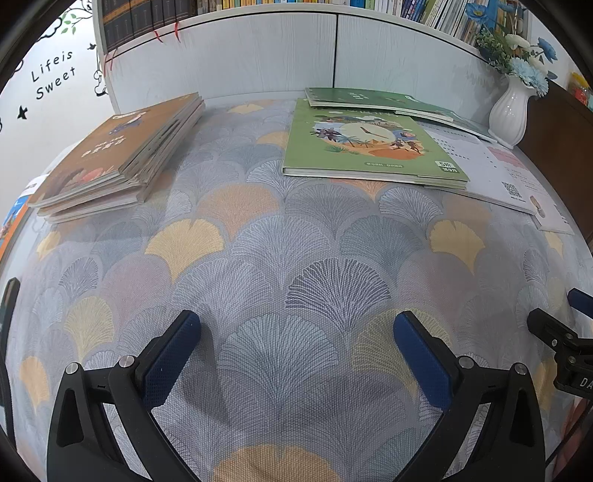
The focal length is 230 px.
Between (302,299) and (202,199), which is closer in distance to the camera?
(302,299)

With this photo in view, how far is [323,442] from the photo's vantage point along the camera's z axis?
0.07 meters

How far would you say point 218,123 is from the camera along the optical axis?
0.864 feet

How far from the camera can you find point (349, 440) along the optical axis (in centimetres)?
7.1

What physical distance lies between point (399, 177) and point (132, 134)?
0.26 meters

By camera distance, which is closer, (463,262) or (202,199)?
(463,262)

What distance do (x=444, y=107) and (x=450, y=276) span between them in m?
0.48

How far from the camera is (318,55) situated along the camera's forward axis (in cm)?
31.7

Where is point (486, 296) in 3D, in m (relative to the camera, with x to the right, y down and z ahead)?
(0.126, 0.036, 0.111)

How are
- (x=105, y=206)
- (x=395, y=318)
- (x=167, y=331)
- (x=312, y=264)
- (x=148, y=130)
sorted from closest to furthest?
(x=167, y=331) → (x=395, y=318) → (x=312, y=264) → (x=105, y=206) → (x=148, y=130)

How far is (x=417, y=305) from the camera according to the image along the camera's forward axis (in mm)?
112

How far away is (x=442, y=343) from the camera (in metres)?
0.07

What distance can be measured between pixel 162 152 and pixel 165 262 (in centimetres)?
11.4

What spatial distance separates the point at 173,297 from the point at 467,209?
0.23 metres

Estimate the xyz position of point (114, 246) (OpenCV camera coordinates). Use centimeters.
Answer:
(-13.7, 0.3, 13.4)

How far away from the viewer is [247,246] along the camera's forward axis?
0.14m

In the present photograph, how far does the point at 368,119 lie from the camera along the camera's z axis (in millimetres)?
251

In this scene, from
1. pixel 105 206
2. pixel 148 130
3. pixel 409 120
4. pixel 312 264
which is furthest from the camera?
pixel 409 120

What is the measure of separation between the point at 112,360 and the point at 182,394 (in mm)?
50

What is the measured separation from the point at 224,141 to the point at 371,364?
0.780 feet

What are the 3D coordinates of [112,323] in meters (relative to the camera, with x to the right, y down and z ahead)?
(-0.111, 0.049, 0.099)

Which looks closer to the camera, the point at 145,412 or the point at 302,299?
the point at 145,412

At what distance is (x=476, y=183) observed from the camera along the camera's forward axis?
177 millimetres
